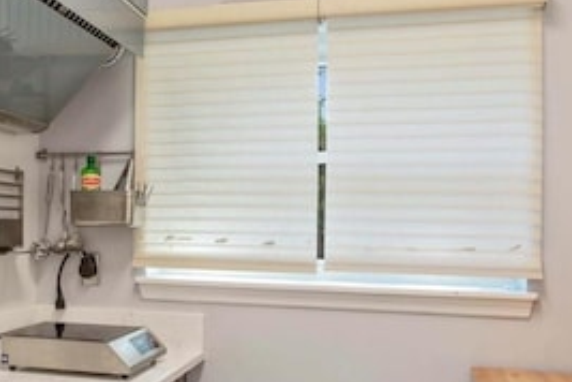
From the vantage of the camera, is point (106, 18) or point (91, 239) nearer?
point (106, 18)

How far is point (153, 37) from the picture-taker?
7.82 feet

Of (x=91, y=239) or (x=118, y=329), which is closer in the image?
(x=118, y=329)

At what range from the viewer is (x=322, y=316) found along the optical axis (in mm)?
2243

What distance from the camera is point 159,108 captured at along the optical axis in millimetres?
2367

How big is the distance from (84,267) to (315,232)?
2.68 feet

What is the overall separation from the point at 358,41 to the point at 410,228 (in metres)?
0.62

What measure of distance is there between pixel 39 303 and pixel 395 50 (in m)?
1.48

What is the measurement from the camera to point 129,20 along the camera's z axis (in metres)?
2.18

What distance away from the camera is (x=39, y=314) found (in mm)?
2328

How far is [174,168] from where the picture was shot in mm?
2348

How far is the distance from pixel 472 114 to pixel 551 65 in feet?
0.84

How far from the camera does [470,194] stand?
222cm

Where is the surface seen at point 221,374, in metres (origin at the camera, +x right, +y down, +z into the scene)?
(-0.22, 0.62, 2.27)

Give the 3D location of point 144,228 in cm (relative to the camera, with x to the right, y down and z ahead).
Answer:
(-50, 13, 234)

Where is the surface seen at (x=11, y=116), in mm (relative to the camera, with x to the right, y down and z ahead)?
(-879, -239, 2098)

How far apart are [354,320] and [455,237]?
400 millimetres

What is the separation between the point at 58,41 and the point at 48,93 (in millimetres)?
278

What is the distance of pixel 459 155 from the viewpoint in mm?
2231

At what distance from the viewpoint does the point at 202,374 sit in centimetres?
228
